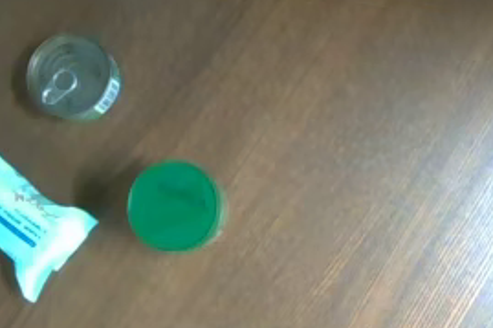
Question: Estimate how far the tin can seen at [72, 76] lies from the packet seen at [35, 228] in the physical scene. No need to be exact.
Answer: 0.13 m

